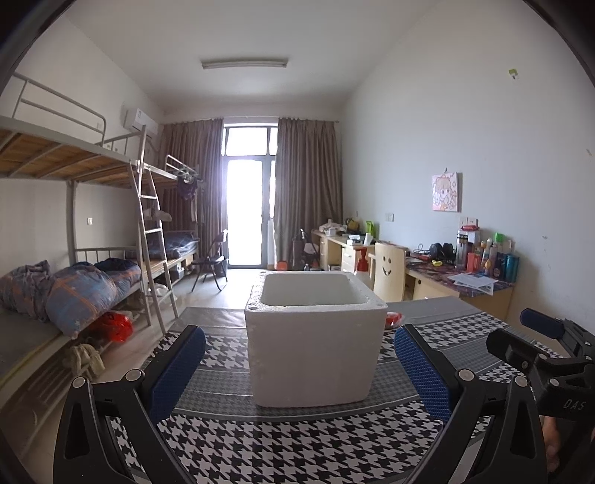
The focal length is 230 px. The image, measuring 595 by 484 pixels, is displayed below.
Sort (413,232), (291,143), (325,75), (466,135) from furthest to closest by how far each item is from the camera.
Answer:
(291,143)
(325,75)
(413,232)
(466,135)

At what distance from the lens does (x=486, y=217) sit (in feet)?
3.566

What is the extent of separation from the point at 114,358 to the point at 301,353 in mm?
1739

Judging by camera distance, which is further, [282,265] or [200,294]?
[282,265]

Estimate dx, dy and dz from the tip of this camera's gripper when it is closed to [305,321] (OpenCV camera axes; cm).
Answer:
(0.7, 3.4, 11.8)

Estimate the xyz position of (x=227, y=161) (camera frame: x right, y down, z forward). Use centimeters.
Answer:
(-128.2, -174.5, 366.2)

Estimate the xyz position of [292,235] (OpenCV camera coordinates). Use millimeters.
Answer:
(-116, -401, 3883)

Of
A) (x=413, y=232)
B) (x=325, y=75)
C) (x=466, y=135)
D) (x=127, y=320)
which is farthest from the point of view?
(x=325, y=75)

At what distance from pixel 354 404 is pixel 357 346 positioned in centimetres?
11.3

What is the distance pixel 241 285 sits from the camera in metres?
3.134

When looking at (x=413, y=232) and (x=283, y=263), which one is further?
(x=283, y=263)

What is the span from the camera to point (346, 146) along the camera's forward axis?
3.537 m

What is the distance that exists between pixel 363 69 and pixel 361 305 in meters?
3.500

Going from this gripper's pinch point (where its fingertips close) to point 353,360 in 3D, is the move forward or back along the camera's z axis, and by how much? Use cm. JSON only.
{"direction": "forward", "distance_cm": 13.2}

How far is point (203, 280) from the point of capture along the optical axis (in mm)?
3214

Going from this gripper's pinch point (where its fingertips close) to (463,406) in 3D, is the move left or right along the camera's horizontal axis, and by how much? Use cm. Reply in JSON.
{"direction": "right", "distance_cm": 5.3}

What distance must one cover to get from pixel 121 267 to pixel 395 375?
1.947 metres

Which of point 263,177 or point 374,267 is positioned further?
point 263,177

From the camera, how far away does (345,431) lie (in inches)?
9.19

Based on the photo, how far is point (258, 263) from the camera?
4.080 meters

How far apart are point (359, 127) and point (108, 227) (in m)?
3.775

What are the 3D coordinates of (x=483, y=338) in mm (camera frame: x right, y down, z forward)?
(464, 200, 412)

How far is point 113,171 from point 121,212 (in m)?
1.244

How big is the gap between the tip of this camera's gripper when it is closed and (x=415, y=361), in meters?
0.069

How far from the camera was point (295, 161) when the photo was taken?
3.713 meters

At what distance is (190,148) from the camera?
11.017 ft

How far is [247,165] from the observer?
375.5 cm
